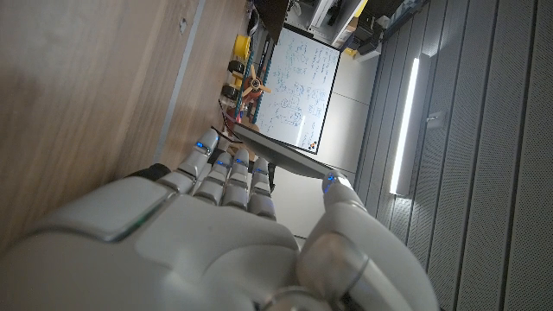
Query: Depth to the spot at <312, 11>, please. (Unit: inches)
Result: About 83 inches
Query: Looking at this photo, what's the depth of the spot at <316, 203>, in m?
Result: About 2.40 meters
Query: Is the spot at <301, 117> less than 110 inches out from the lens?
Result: Yes
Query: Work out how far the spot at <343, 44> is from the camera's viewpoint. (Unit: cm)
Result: About 215 centimeters
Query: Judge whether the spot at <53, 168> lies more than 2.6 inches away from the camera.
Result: Yes
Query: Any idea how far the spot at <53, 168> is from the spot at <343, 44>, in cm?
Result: About 253 centimeters
